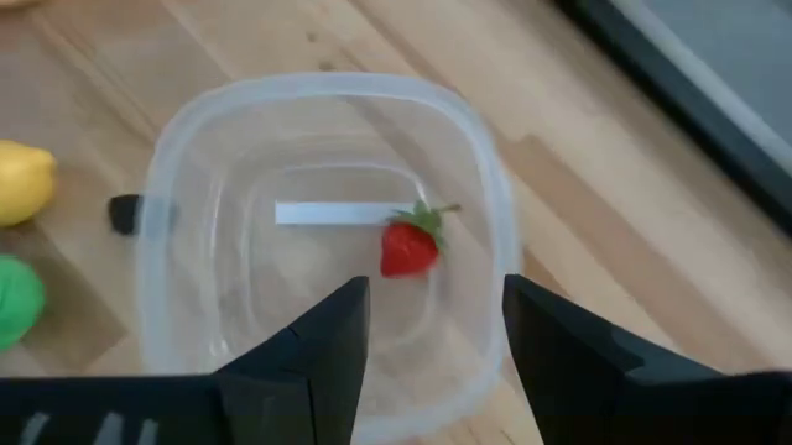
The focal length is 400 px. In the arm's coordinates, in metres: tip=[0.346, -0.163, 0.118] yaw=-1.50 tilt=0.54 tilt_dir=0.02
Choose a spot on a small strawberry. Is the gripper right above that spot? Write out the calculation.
Small strawberry: at (411, 236)
Where the gripper would land: (415, 297)
Offset right in the image ≈ -0.004 m
Offset up in the image ≈ 0.030 m
Image right, in the arm's axes = (cos(yaw), sin(yaw)) = (cos(-1.50), sin(-1.50)) = (0.071, -0.997)
Image up, in the arm's axes = (-sin(yaw), cos(yaw)) = (0.997, 0.071)
Move = offset right × image right + offset up × image up = -0.004 × (0.071, -0.997) + 0.030 × (0.997, 0.071) = (0.030, 0.006) m
New position = tip + move = (0.346, -0.163) + (0.030, 0.006) = (0.376, -0.157) m
Length of the move = √(0.030² + 0.006²) = 0.031 m
Lined up (within 0.02 m)? 0.031 ≥ 0.02, so no
